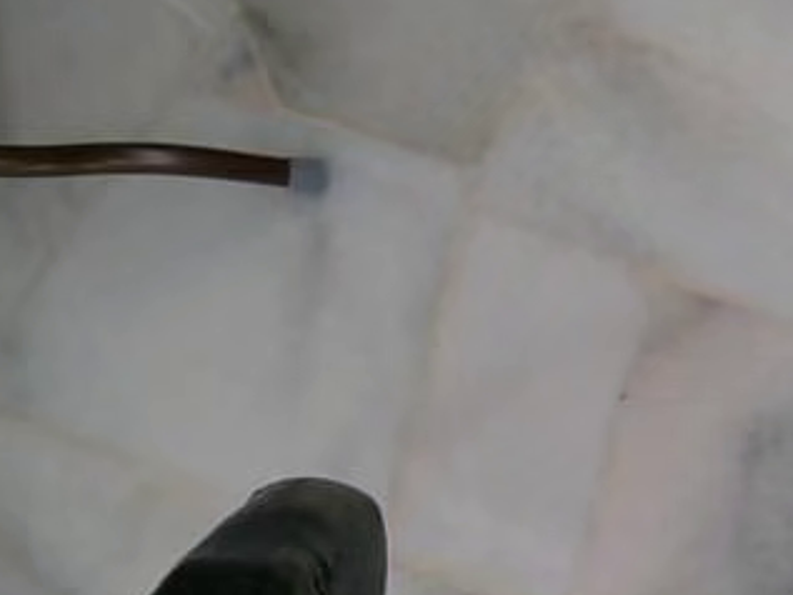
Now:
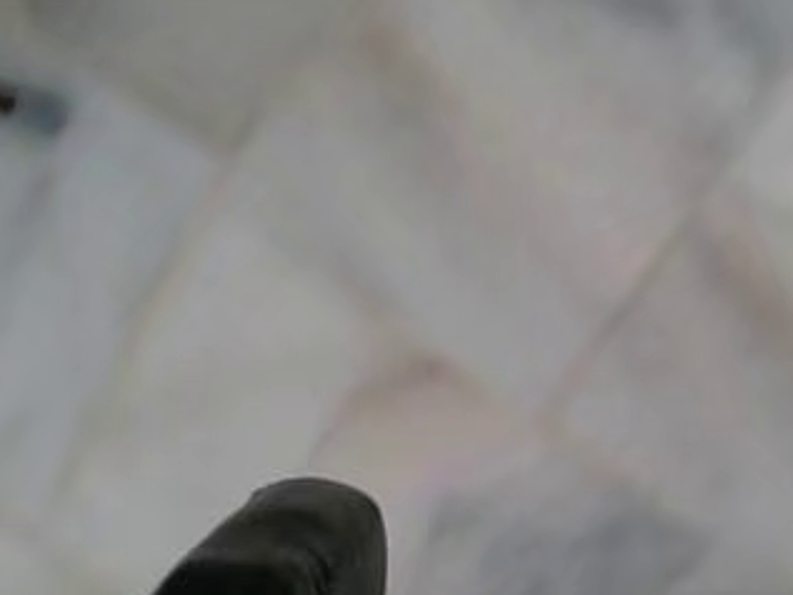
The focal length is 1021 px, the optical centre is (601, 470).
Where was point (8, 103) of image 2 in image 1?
[282, 174]
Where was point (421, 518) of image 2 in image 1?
[730, 445]
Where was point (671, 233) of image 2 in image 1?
out of view
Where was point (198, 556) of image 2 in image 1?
on the gripper
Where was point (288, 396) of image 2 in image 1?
[581, 366]
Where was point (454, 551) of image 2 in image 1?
[770, 471]
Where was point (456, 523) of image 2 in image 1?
[767, 444]
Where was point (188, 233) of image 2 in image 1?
[457, 244]
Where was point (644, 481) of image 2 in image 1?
out of view
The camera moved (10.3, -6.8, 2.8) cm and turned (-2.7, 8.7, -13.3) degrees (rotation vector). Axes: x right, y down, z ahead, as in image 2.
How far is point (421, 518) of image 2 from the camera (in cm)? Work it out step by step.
In image 1: (730, 445)
Lens distortion: small
With the camera's turn undone = (730, 445) rotated by (2.7, -8.7, 13.3) degrees = (584, 410)
Parallax in x = 584 - 421 = 163 px
Pixels from centre = 584 - 601 = -17 px
Depth = (focal length * move right - pixels from centre * move ahead) / parallax = (1021 * 10.3 - (-17) * 2.8) / 163 = (10516.3 - (-47.6)) / 163 = 10563.9 / 163 = 64.8 cm
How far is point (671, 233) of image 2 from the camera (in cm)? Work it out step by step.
In image 1: out of view, so can't triangulate
Estimated depth: about 64.3 cm
